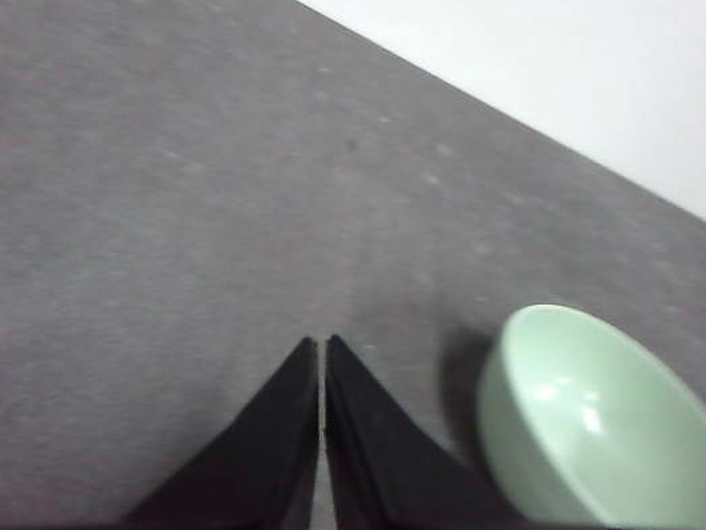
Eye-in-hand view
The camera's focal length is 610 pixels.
How far do you have to raise or lower the gripper, in its own frame, to point straight at the green bowl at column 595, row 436? Use m. Answer: Down by 0.161 m.
distance left right from fingers to the green bowl? Use m. Answer: Right by 0.146 m.
Advance the TCP 0.3 m along its approach direction: would it remain short of the green bowl? Answer: No.
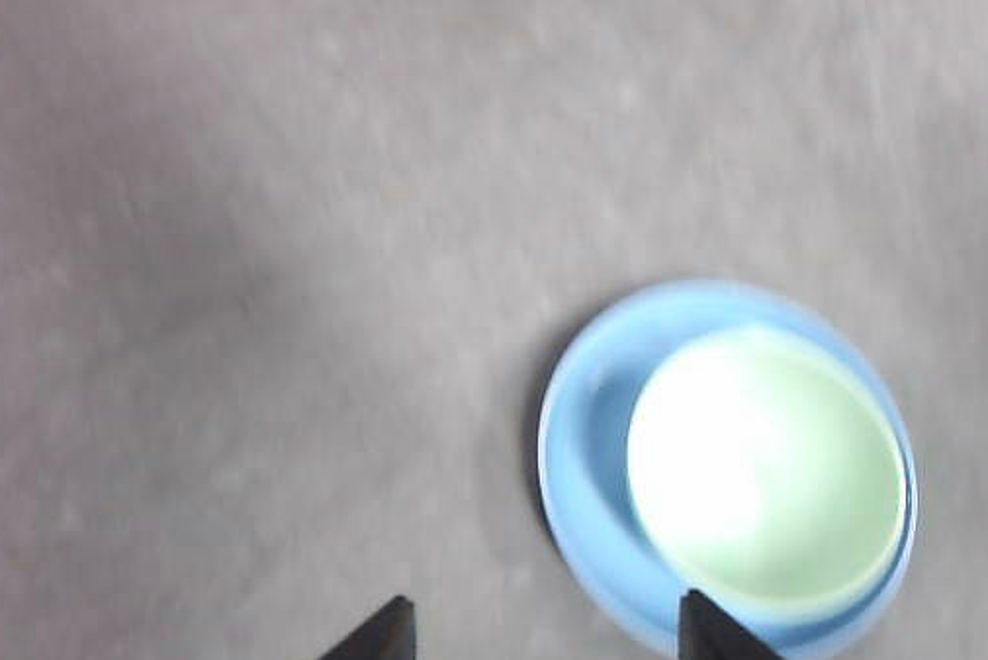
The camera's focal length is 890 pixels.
distance left right from fingers to the green bowl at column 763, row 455? Use m. Answer: Right by 0.114 m.
Advance the TCP 0.8 m along its approach direction: would it remain short of the green bowl? Answer: No.
